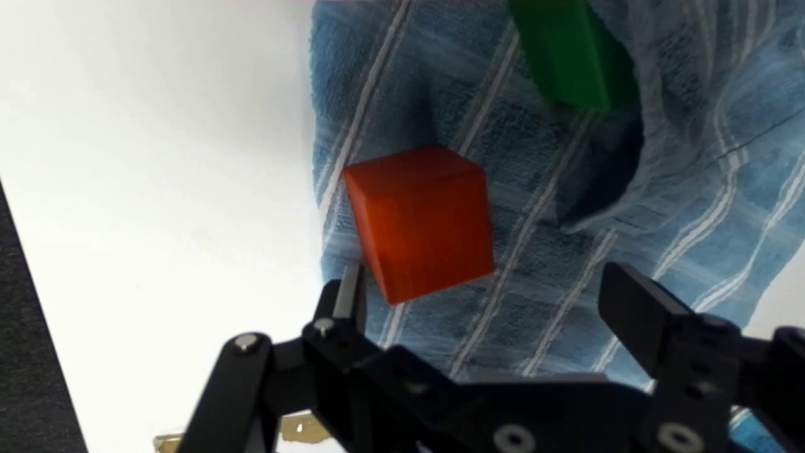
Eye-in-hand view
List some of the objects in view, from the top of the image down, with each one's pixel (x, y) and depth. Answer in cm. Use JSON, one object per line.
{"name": "green block", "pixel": [573, 60], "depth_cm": 17.3}
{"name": "red cube", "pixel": [421, 219], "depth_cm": 16.8}
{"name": "blue striped cloth", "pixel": [754, 228], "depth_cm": 28.4}

